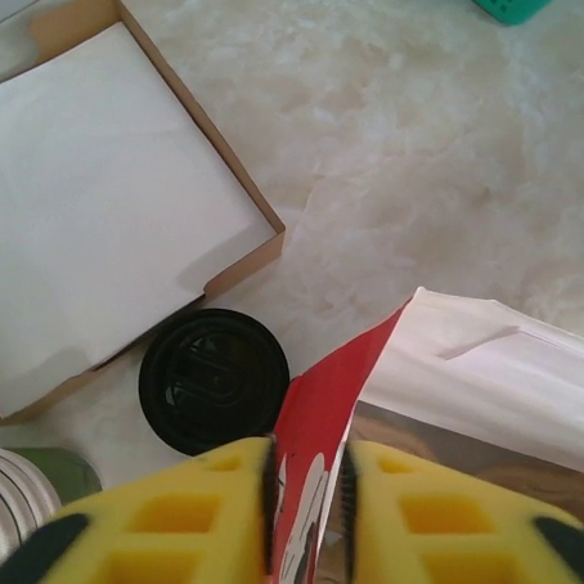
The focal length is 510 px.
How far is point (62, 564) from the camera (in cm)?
5.5
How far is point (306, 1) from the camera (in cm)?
41.4
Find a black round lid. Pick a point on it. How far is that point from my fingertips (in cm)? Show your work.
Where the fingertips would meet: at (310, 464), depth ~ 9.4 cm
Black round lid: at (214, 383), depth ~ 31.9 cm
Forward = object depth - fingertip depth = 31.9 - 9.4 = 22.5 cm
Right of the fingertips ~ -5.9 cm
Down from the fingertips ~ 3.1 cm
Distance = sqrt(forward**2 + right**2 + down**2) = sqrt(22.5**2 + (-5.9)**2 + 3.1**2) = 23.5 cm
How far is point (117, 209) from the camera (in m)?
0.329
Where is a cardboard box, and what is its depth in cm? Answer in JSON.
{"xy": [67, 25], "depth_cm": 34.0}
